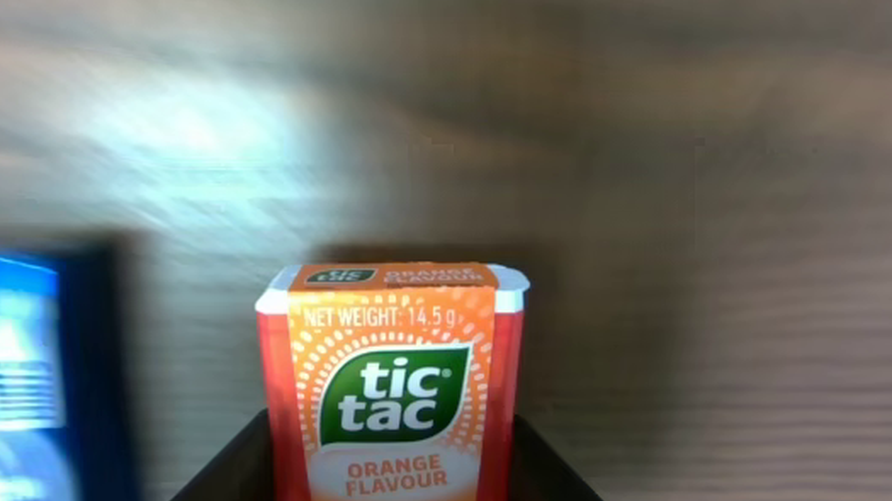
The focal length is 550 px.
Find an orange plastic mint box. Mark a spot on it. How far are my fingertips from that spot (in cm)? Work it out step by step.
Where the fingertips would meet: pixel (382, 449), depth ≈ 9.6 cm
Orange plastic mint box: pixel (389, 337), depth ≈ 7.5 cm
Ahead = object depth - fingertip depth = 7.5 - 9.6 = -2.1 cm
Right of the fingertips ≈ 0.1 cm
Down from the fingertips ≈ -2.3 cm
Straight-line distance = √(ahead² + right² + down²) = √((-2.1)² + 0.1² + (-2.3)²) = 3.1 cm
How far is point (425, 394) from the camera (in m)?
0.08
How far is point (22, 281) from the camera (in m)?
0.09
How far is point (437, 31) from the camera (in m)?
0.10
